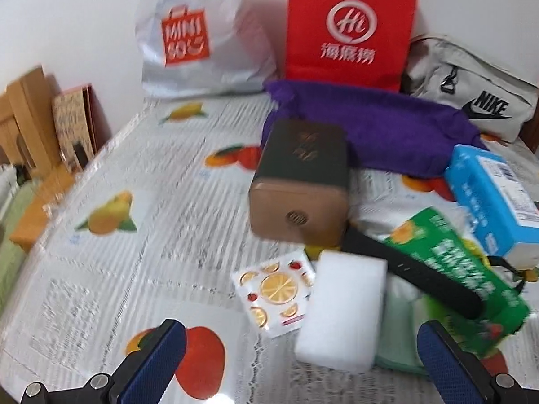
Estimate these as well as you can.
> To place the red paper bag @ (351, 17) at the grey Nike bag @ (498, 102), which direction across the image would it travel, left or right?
right
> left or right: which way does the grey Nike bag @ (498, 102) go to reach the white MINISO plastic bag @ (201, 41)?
left
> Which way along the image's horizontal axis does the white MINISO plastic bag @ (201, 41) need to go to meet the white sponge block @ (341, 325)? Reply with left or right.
right
